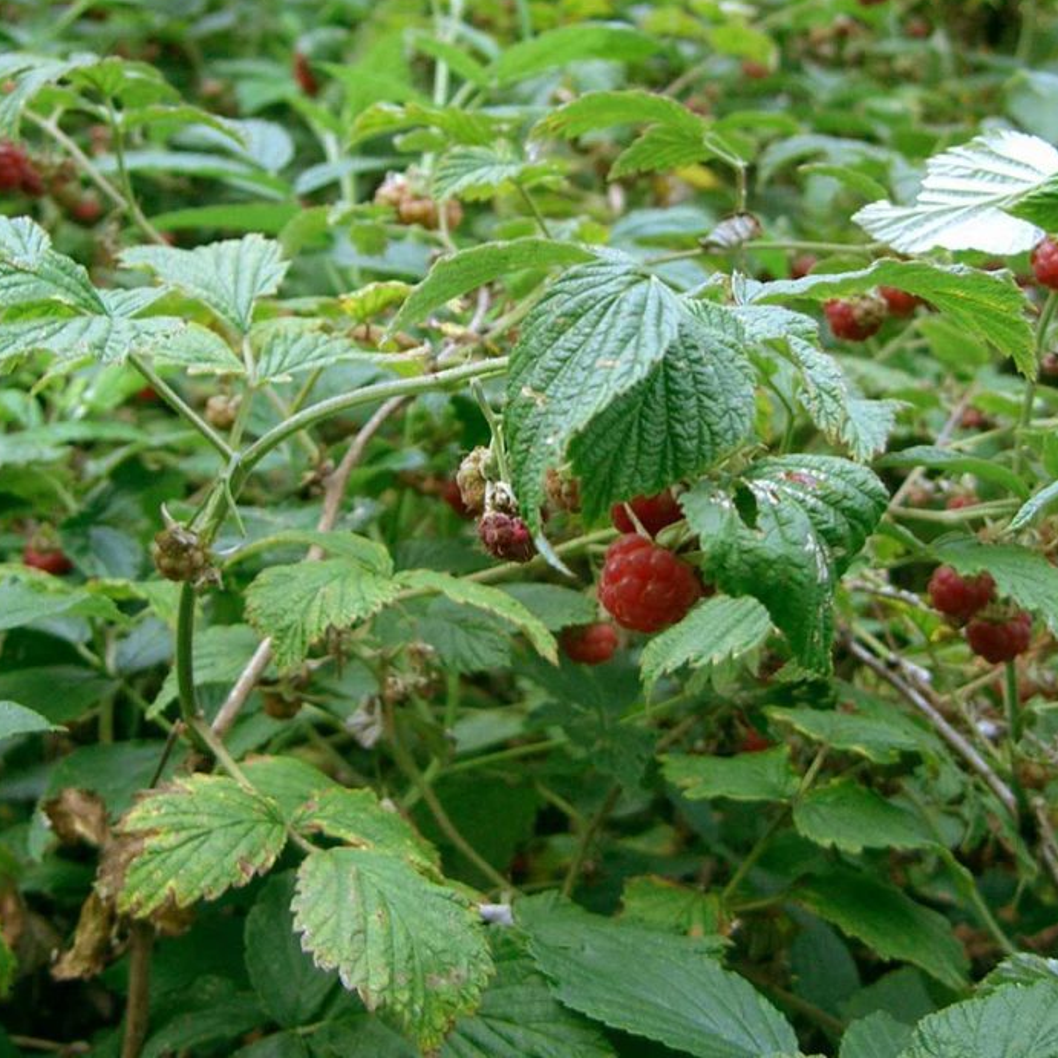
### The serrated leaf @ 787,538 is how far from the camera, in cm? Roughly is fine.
37 cm

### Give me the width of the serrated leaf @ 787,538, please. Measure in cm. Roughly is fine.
4 cm

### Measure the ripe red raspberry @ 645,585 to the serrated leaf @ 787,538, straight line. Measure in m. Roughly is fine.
0.04 m

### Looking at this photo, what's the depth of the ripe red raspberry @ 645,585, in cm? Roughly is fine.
40 cm

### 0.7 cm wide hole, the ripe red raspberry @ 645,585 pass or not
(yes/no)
no

